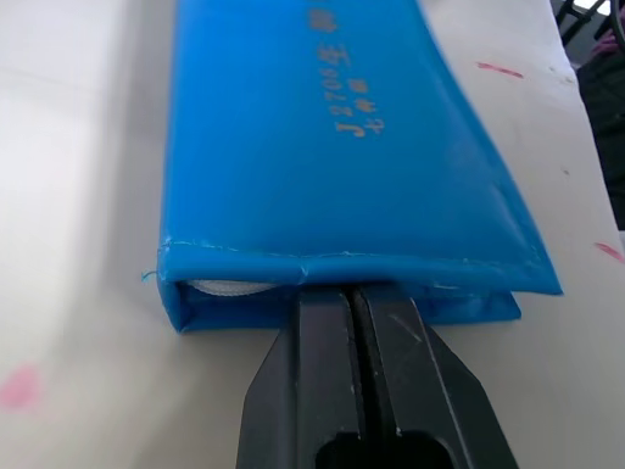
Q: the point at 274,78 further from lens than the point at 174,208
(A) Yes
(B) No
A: (A) Yes
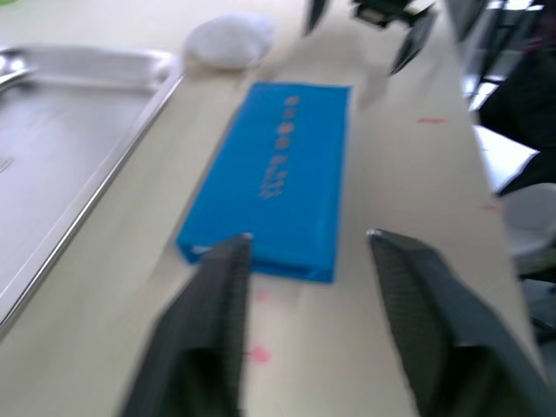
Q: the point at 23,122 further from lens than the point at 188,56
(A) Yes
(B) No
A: (B) No
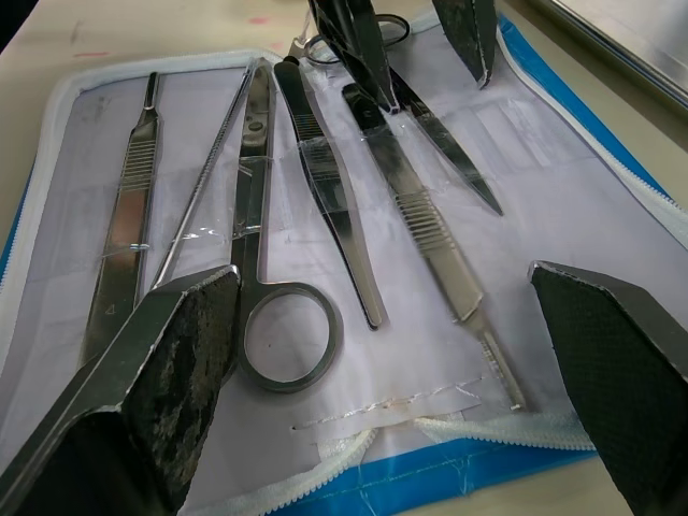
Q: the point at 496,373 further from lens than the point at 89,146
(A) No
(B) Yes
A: (A) No
